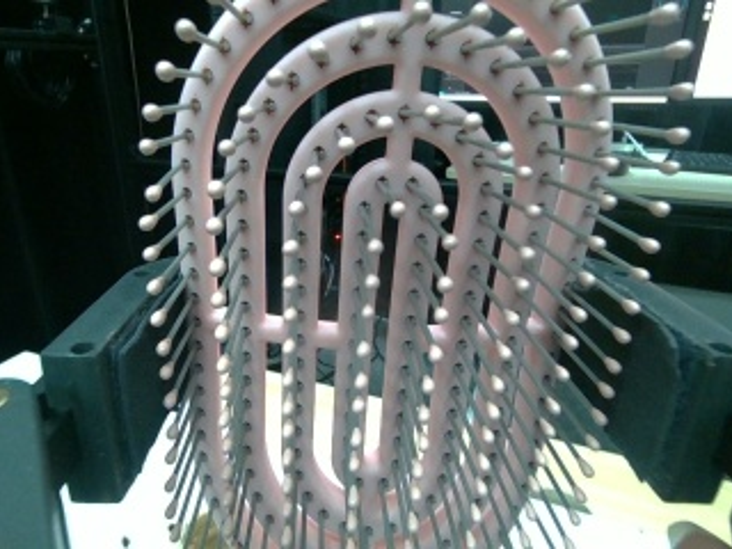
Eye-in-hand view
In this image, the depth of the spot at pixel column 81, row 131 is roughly 126 cm.
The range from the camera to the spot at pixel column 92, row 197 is 133 cm.
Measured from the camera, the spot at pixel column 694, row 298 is 154 cm away.
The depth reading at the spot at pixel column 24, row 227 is 118 cm.
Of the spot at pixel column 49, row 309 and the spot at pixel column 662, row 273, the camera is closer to the spot at pixel column 49, row 309.
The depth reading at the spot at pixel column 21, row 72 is 109 cm.
